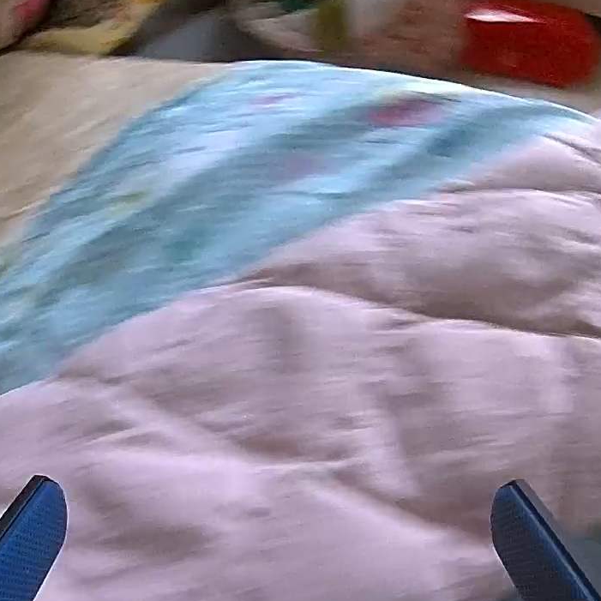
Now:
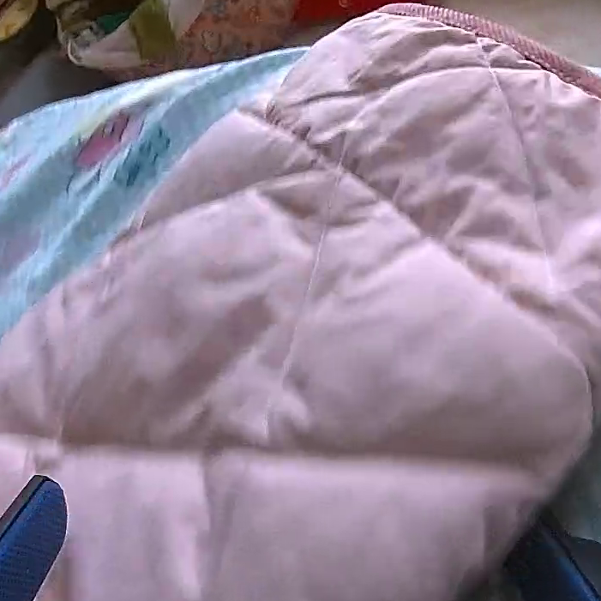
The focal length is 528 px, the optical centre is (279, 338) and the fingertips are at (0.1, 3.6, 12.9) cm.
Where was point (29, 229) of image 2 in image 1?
[314, 154]
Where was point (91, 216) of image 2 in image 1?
[401, 165]
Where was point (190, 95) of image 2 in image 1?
[494, 108]
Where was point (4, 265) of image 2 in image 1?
[282, 174]
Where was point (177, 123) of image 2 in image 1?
[484, 125]
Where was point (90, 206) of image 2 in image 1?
[398, 157]
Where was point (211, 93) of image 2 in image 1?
[509, 113]
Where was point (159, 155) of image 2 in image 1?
[472, 142]
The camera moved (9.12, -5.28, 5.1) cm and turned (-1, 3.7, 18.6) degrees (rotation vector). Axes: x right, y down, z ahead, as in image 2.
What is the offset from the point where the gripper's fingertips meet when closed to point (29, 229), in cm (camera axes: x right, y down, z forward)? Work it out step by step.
Match in image 1: (314, 154)
Lens distortion: too large to triangulate
Estimated depth ~ 20.8 cm
Right of the camera ~ -10.9 cm
Down from the camera ~ -4.7 cm
Offset = (right, down, depth) - fingertips = (-10.9, -4.7, 20.8) - (0.1, 3.6, 12.9) = (-11.0, -8.3, 7.9) cm
Would closing now pinch that exact spot? no
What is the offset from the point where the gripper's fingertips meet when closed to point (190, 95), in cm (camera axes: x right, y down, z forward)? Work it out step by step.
Match in image 1: (494, 108)
Lens distortion: too large to triangulate
Estimated depth ~ 18.2 cm
Right of the camera ~ -3.3 cm
Down from the camera ~ -9.1 cm
Offset = (right, down, depth) - fingertips = (-3.3, -9.1, 18.2) - (0.1, 3.6, 12.9) = (-3.4, -12.7, 5.3) cm
Would closing now pinch that exact spot? no
